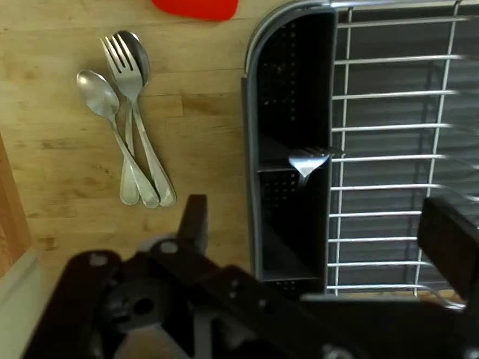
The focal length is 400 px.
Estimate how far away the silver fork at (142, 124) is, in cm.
42.9
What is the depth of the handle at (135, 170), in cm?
44.9
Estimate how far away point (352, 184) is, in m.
0.389
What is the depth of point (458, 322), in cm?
7.7
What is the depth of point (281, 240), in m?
0.363
